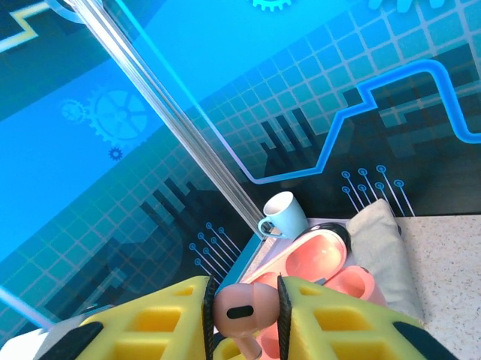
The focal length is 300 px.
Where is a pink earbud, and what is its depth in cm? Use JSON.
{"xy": [240, 304], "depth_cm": 8.2}
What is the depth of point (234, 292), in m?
0.08
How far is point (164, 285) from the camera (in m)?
0.70
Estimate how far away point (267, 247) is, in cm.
78.5
